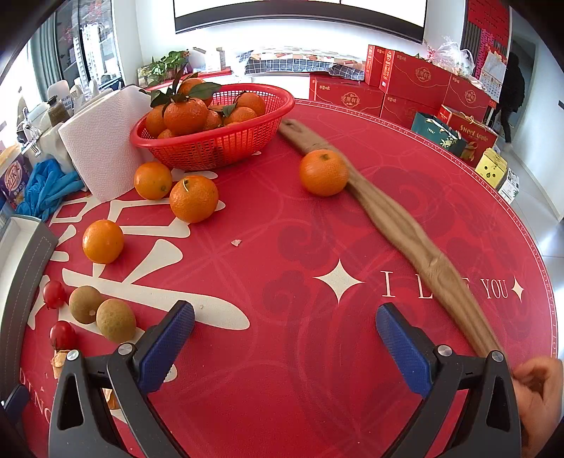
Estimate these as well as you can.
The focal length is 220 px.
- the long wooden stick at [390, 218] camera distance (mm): 145
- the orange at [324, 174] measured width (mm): 36
